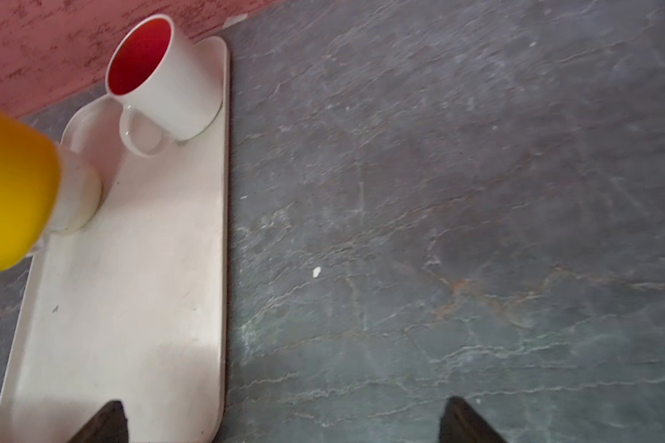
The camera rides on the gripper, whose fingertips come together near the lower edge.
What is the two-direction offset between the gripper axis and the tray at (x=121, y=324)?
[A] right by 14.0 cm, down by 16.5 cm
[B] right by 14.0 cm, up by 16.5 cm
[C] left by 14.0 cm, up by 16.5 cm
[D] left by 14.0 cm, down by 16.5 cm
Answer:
[D]
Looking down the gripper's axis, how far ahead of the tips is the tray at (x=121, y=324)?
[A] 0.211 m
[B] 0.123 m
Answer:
[A]
